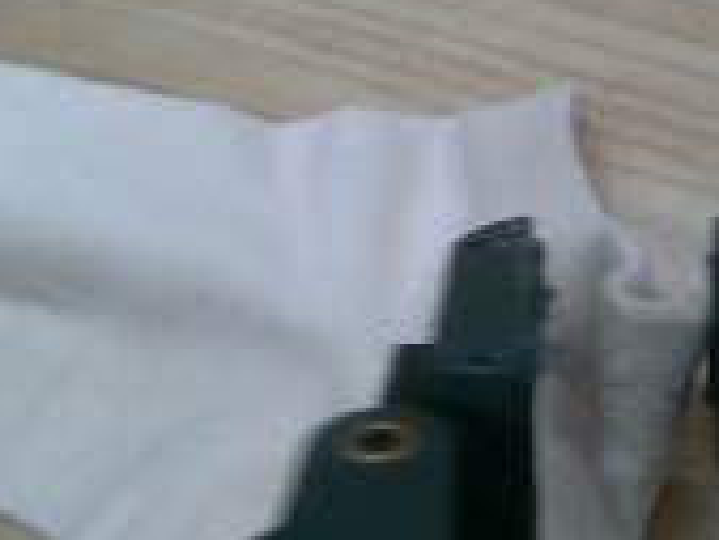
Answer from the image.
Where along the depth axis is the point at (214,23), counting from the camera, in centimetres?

approx. 18.9 centimetres

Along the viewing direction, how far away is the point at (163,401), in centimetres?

approx. 13.4 centimetres

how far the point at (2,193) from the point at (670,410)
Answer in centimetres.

approx. 11.8 centimetres

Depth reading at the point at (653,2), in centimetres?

approx. 14.4 centimetres

